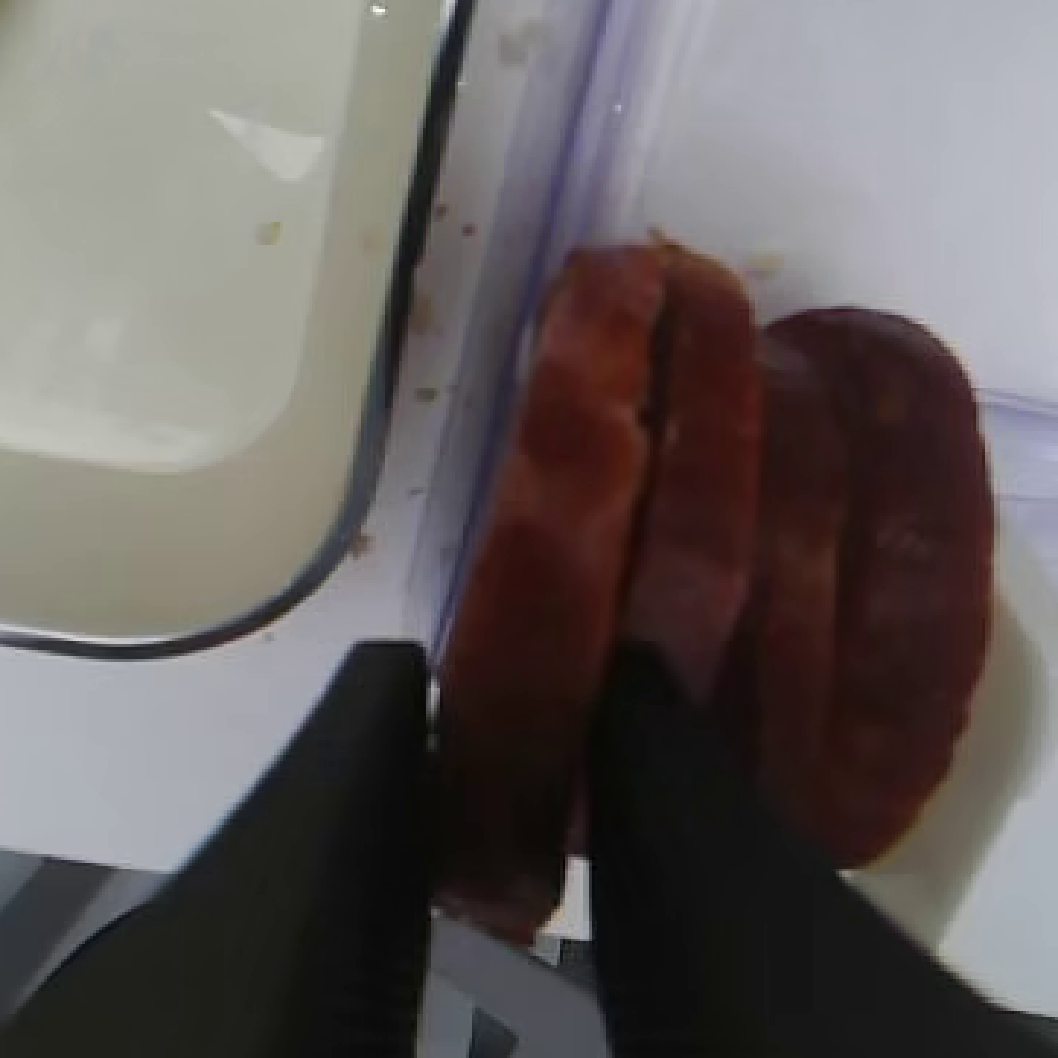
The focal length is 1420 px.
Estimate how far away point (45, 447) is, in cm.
18.1
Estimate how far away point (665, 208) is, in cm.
16.9
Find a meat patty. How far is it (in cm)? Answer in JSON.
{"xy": [534, 633], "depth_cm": 10.7}
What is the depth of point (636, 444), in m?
0.117
